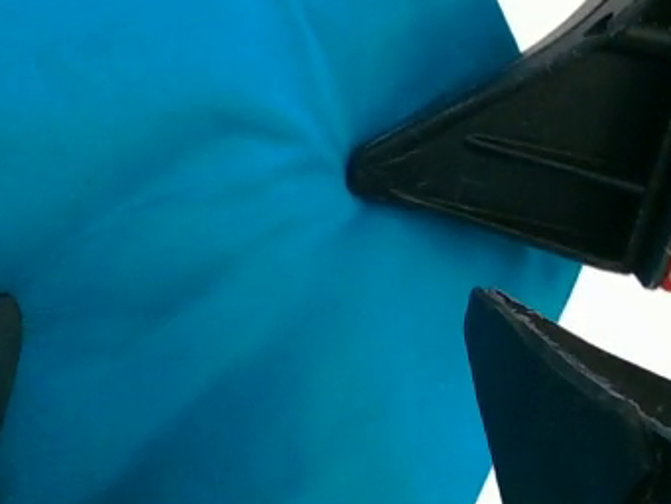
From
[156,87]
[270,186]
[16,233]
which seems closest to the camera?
[16,233]

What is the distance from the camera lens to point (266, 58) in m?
0.203

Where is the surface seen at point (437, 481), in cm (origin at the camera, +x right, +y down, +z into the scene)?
(2.9, 6.5, 22.8)

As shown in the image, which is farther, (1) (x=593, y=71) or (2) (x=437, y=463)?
(2) (x=437, y=463)

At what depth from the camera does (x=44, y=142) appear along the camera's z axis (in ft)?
0.502

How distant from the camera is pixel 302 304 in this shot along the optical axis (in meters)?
0.204

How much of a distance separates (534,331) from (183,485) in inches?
3.60

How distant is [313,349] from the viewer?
0.206 meters

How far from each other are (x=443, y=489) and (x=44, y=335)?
127 millimetres

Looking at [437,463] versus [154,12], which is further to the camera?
[437,463]

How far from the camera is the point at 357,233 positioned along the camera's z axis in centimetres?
22.5

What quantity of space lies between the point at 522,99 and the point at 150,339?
4.65 inches

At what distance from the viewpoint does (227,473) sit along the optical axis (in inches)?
7.18

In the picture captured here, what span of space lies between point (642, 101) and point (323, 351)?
0.356 ft

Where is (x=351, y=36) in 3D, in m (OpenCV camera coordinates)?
(0.005, -0.066, 0.229)

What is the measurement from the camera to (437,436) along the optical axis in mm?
231

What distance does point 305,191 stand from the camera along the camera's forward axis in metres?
0.210
